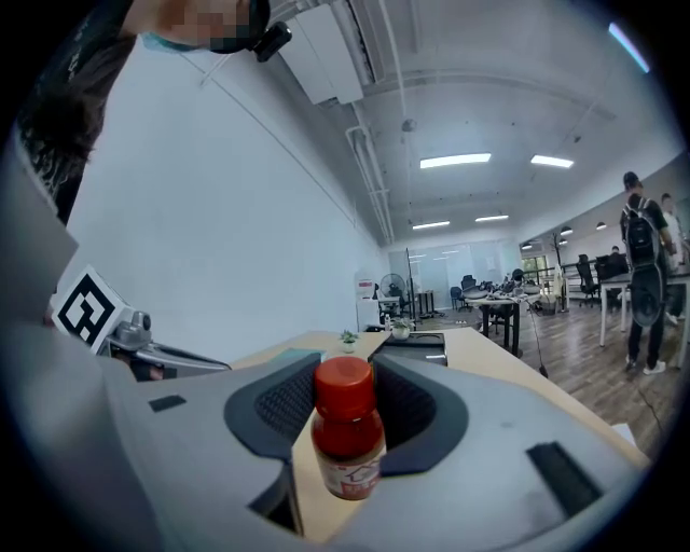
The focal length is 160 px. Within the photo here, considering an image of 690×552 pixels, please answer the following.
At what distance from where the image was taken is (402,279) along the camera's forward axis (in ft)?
16.064

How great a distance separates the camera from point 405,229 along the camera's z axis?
17.064 feet

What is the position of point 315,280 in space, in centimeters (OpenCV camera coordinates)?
(-26.5, 6.2, 139.0)

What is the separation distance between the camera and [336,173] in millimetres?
2366

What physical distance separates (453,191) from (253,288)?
208.12 inches

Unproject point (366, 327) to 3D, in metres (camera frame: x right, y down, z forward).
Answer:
(0.296, 0.791, 2.319)

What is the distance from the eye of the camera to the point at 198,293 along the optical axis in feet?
1.631

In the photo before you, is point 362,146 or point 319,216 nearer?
point 319,216

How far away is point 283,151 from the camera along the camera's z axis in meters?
1.093

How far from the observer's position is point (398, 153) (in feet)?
9.162

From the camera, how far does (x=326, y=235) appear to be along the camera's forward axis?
1.723m

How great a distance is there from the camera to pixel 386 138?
8.021 feet

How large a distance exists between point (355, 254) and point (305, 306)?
170.1 cm

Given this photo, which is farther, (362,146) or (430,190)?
(430,190)

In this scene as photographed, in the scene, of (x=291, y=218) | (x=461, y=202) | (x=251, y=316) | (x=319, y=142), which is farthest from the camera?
(x=461, y=202)

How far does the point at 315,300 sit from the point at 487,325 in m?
2.300

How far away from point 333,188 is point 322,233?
3.106 ft
